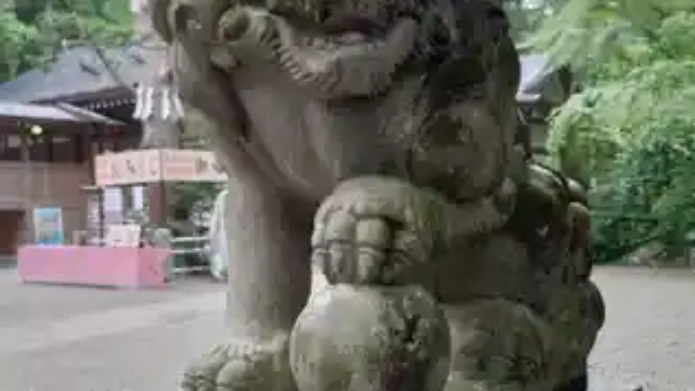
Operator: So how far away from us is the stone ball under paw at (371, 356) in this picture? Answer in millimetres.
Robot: The depth is 1524 millimetres.
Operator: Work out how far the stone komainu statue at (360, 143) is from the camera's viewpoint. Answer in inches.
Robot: Close to 65.8 inches.
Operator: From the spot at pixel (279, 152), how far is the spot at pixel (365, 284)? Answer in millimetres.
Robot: Best guess: 276 millimetres.
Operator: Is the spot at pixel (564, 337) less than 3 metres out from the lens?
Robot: Yes
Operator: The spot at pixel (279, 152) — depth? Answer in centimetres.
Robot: It's roughly 172.8 centimetres from the lens.
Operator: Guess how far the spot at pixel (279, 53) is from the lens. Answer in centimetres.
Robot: It's roughly 160.5 centimetres from the lens.
